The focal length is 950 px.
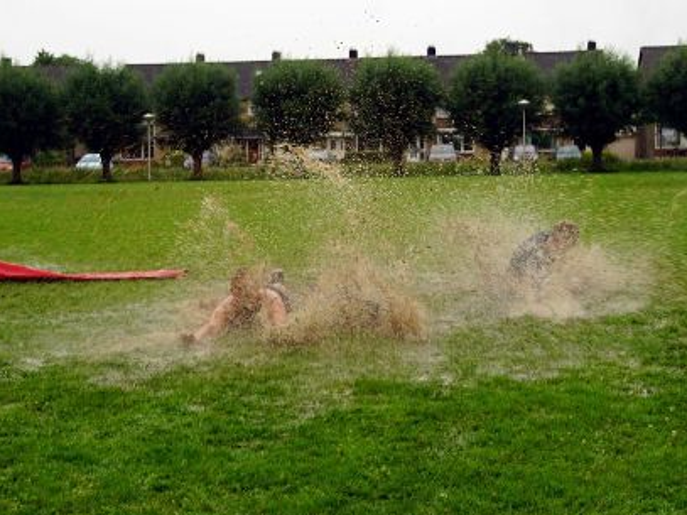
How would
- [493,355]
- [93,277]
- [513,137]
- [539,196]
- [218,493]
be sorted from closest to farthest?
[218,493] < [493,355] < [93,277] < [539,196] < [513,137]

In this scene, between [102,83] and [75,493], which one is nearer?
[75,493]

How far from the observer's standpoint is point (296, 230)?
23259mm

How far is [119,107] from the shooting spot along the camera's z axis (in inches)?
2642

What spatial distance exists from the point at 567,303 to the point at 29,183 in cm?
5899

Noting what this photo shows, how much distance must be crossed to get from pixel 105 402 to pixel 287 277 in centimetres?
716

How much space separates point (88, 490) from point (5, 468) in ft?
2.74

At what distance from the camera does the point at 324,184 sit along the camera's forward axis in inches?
693

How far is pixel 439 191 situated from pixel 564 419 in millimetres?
26469

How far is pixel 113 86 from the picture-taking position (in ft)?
219

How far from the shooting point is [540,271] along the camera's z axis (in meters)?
13.0

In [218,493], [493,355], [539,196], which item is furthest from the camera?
[539,196]

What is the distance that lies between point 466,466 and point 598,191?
3232cm

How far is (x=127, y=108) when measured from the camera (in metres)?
67.1

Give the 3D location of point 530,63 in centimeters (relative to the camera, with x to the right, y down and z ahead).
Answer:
(1283, -1330, 6538)

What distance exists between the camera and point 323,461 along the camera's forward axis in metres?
6.67

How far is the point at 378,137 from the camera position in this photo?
2718 inches

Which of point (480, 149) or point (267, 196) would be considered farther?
point (480, 149)

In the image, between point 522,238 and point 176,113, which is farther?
point 176,113

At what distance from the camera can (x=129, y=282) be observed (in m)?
15.3

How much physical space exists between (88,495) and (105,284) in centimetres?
933

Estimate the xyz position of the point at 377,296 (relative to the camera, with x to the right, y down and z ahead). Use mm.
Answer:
(393, 451, 11140)

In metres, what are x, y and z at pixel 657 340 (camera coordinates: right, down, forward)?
(3.38, 0.89, 10.36)
